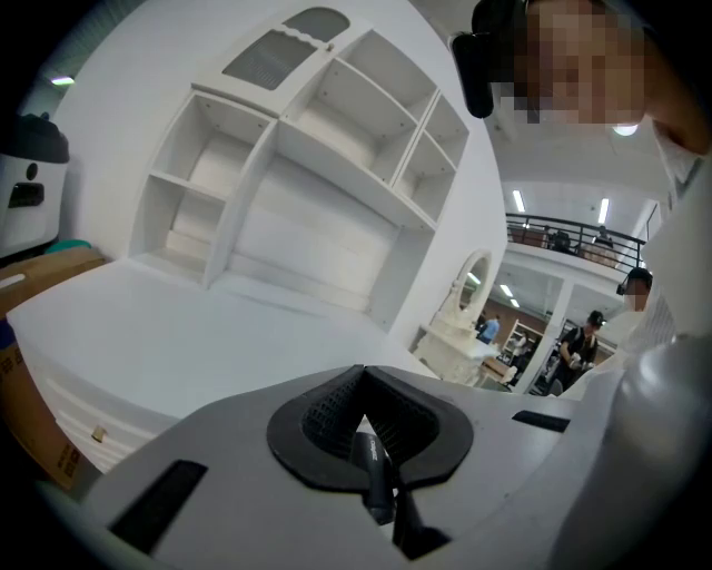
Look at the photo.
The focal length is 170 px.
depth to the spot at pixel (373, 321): 33.4 inches.
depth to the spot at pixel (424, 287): 45.1 inches.
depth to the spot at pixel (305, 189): 24.5 inches.
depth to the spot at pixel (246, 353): 10.6 inches.
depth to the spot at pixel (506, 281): 169.0 inches.
